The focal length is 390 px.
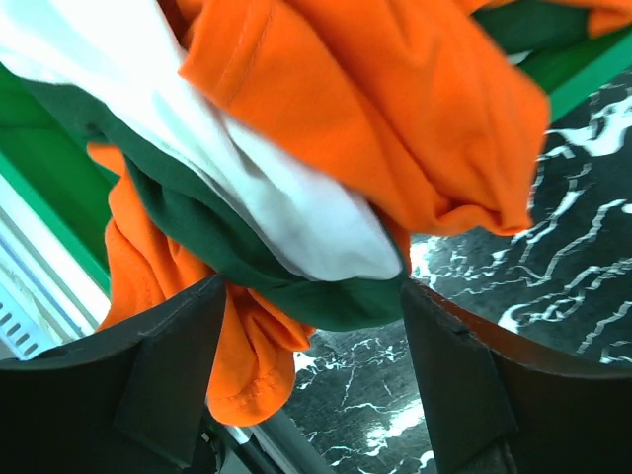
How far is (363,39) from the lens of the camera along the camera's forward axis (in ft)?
0.433

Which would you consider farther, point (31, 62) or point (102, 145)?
point (102, 145)

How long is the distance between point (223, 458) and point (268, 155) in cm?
28.2

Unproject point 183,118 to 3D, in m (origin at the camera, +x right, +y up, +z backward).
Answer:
(-0.048, 0.044, -0.136)

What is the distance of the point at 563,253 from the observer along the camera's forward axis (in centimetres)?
24.5

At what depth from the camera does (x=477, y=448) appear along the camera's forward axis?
0.080m

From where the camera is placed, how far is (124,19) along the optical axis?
13.3 cm

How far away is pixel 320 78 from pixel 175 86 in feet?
0.166

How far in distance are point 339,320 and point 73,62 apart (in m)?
0.146

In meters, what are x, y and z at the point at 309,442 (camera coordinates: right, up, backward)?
(-0.006, -0.163, -0.308)

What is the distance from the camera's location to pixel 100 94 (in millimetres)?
142

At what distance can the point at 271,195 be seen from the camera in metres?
0.146

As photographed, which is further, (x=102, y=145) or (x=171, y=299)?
(x=102, y=145)

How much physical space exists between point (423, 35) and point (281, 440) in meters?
0.306

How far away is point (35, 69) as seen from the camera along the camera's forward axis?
151 mm

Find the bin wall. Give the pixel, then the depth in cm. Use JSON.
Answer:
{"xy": [39, 168], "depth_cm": 23.8}

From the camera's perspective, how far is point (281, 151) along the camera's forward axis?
13.8cm

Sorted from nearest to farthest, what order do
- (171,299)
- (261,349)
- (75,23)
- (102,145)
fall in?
1. (171,299)
2. (75,23)
3. (261,349)
4. (102,145)
